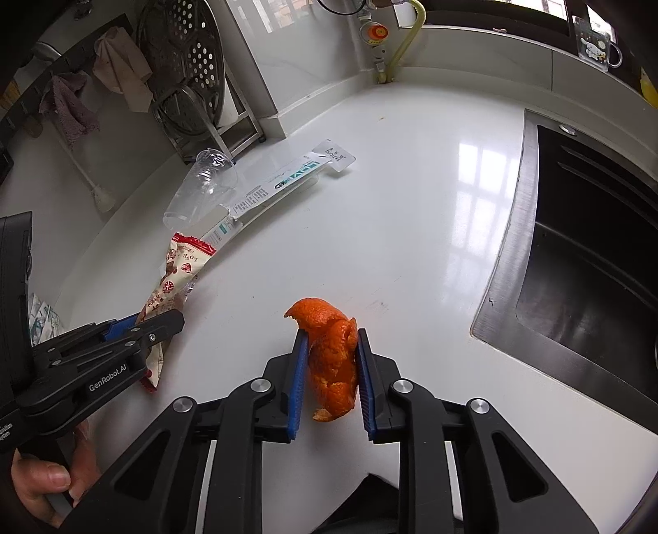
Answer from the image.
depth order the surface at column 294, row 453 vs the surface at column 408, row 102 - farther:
The surface at column 408, row 102.
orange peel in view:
1.
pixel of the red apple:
Not found.
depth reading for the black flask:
Not found.
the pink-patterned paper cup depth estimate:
Not in this picture.
